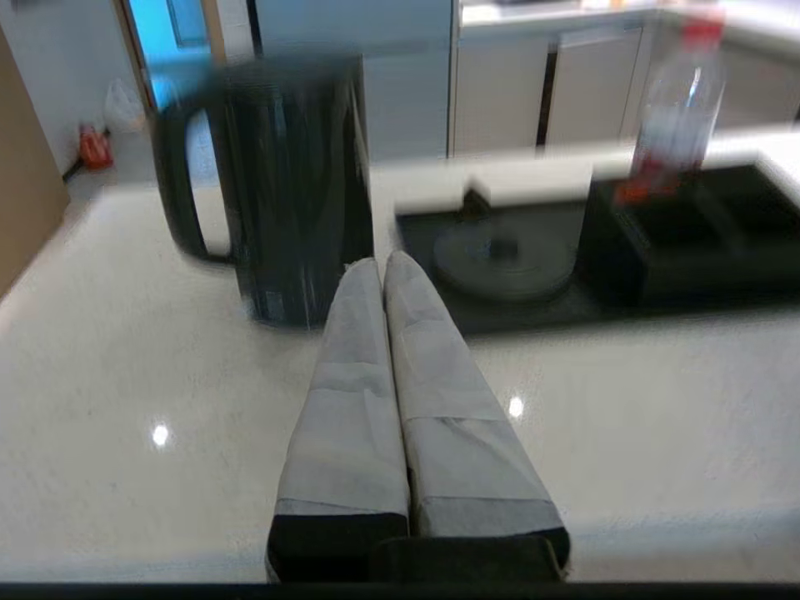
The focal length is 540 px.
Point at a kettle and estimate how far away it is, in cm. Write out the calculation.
Position in the image: (288, 182)
Opposite edges: (254, 60), (270, 324)
Size in pixels = sqrt((270 - 254)^2 + (324 - 60)^2) = 264 px
Physical size: about 22.7 cm
Distance from the camera = focal length * physical size / size in pixels = 540 * 22.7 / 264 = 46.4 cm
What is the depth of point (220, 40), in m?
1.91
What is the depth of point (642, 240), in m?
0.47
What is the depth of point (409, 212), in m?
0.67
